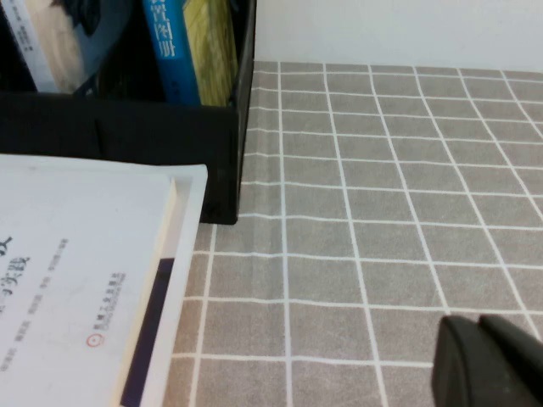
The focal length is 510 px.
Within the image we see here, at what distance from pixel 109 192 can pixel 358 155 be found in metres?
0.219

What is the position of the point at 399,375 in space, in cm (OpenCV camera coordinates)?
(7.1, 8.8, 28.4)

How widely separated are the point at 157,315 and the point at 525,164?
35.3 cm

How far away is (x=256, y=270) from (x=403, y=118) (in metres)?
0.248

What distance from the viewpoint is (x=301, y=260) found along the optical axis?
13.47 inches

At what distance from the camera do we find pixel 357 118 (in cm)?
48.9

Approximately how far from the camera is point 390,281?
0.334 meters

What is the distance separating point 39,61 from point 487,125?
388 millimetres

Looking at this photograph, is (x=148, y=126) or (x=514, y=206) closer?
(x=148, y=126)

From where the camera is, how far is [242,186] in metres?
0.397

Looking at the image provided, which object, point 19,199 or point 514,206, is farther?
point 514,206

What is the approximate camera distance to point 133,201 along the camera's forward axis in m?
0.307

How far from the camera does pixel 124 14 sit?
0.412m

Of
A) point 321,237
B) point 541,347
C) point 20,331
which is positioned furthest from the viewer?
point 321,237

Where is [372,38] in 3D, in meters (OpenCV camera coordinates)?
(0.109, -0.190, 0.556)

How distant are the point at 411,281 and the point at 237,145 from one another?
0.143m

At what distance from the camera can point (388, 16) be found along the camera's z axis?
540 mm

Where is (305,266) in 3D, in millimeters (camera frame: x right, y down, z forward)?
(23, 34, 339)

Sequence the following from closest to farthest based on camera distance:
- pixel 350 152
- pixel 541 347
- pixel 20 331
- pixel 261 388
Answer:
pixel 541 347 → pixel 20 331 → pixel 261 388 → pixel 350 152

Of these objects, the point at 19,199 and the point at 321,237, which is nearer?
the point at 19,199

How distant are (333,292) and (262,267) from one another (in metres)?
0.049

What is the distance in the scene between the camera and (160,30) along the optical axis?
32.5 centimetres

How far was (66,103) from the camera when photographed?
30.3cm
